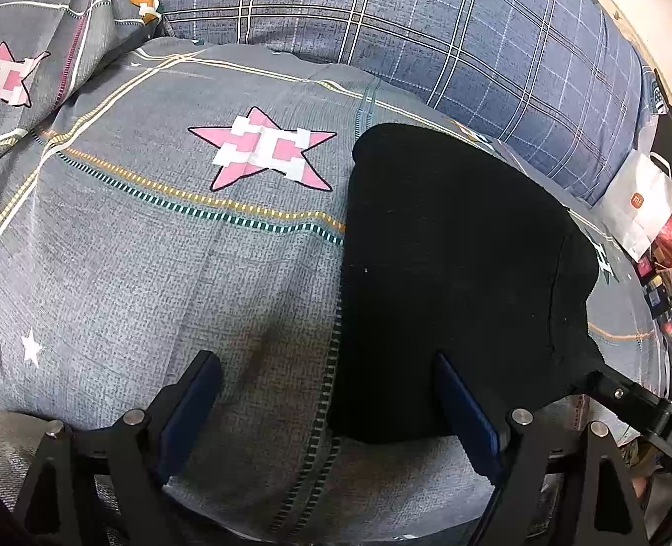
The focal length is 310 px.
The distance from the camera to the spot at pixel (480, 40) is 33.4 centimetres.
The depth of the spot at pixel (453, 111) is 43.0 centimetres.
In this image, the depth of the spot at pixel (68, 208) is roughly 12.1 centimetres.
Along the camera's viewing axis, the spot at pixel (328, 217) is 17.0 centimetres out.
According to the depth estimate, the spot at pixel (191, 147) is 16.9 centimetres from the camera.
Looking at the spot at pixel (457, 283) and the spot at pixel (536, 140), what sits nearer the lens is the spot at pixel (457, 283).
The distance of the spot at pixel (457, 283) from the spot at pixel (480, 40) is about 46.0 centimetres.
